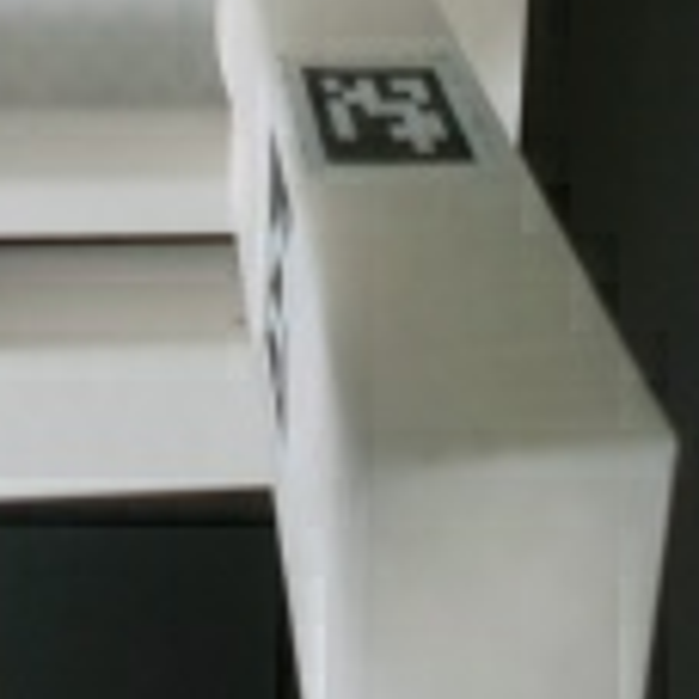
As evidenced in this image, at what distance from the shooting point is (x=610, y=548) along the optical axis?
0.305 feet

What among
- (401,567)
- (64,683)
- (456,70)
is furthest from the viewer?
(64,683)

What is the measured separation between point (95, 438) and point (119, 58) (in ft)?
0.160

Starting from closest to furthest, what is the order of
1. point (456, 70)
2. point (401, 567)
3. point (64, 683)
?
1. point (401, 567)
2. point (456, 70)
3. point (64, 683)

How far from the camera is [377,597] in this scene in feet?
0.296

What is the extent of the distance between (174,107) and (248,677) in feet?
0.316

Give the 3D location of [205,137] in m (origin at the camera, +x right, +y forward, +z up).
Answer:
(-0.032, 0.216, 0.027)

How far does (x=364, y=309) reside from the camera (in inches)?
4.02

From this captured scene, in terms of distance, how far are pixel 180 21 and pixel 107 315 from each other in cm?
4.1

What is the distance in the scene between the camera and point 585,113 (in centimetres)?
23.7

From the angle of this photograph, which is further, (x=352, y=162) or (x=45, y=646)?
(x=45, y=646)

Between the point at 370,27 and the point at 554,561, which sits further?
the point at 370,27

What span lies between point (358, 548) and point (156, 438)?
0.135 meters

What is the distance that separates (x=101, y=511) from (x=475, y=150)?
0.508ft

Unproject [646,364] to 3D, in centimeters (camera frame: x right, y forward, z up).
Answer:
(7.8, 25.7, -0.2)

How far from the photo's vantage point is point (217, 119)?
8.69 inches

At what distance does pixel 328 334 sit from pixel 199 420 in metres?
0.122

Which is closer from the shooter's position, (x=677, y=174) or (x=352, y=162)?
(x=352, y=162)

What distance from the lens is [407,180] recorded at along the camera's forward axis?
0.397ft

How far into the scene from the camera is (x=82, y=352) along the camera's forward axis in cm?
21.0

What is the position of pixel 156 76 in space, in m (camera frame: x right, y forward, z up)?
(-0.045, 0.220, 0.035)

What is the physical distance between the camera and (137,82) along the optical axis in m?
0.221

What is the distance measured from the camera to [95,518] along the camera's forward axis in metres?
0.254
